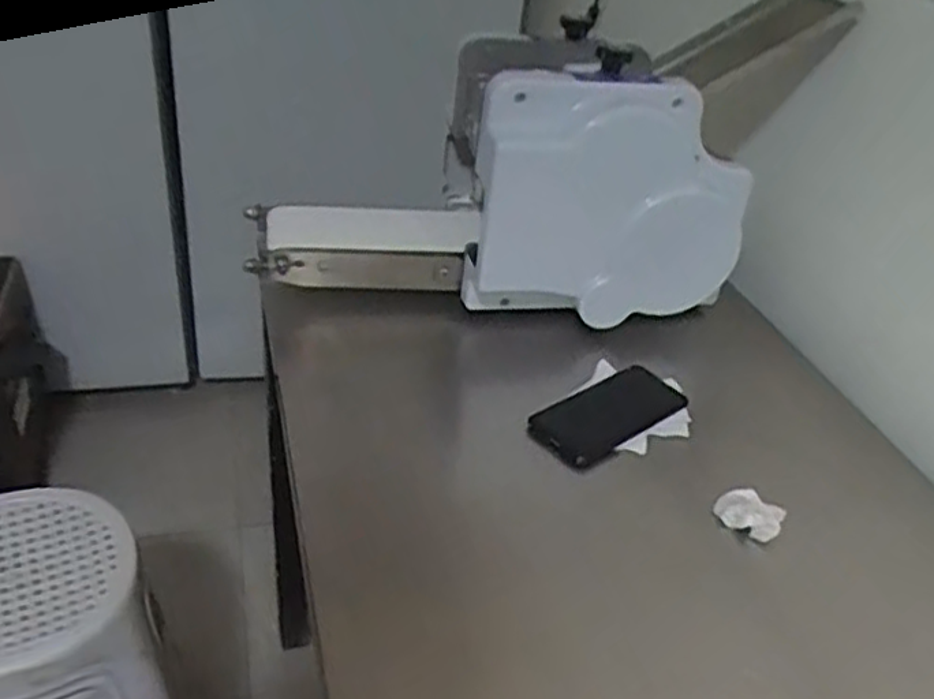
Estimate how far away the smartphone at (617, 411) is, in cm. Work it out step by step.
Edge pixels: (546, 448), (670, 386)
Actual span across the view ≈ 14.0 cm
Span in the image = sqrt((670 - 546)^2 + (448 - 386)^2) = 139 px
Focal length ≈ 850 px
Depth = focal length * actual span / span in the image = 850 * 14.0 / 139 = 85.6 cm
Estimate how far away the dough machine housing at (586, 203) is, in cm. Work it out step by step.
Edge pixels: (476, 182), (751, 182)
Actual span across the view ≈ 29.4 cm
Span in the image = 751 - 476 = 275 px
Depth = focal length * actual span / span in the image = 850 * 29.4 / 275 = 90.9 cm
